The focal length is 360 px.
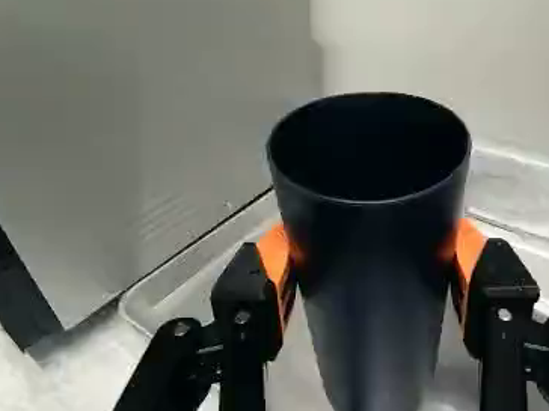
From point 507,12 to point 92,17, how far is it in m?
0.39

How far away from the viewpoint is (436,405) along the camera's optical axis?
43.8cm

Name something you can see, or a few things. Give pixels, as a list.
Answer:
- cup (373,298)

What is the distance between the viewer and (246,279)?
142 millimetres

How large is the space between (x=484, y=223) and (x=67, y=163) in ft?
1.42

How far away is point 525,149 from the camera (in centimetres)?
38.3

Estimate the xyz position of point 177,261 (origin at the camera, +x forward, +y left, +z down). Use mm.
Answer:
(412, 93, 54)

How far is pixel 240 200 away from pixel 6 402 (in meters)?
0.25

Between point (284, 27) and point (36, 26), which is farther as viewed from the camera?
point (284, 27)

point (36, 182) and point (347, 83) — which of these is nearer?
point (36, 182)

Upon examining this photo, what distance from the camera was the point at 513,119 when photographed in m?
0.38

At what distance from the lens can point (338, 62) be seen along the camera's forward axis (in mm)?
512

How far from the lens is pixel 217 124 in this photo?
1.275ft

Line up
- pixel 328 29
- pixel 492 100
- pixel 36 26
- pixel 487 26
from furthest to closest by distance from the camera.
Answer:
1. pixel 328 29
2. pixel 492 100
3. pixel 487 26
4. pixel 36 26

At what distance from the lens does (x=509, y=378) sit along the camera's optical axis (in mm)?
95

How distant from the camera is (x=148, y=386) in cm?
12.1

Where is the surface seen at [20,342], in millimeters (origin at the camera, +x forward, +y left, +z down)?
(333, 182, 98)

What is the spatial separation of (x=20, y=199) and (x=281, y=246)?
21.1 cm
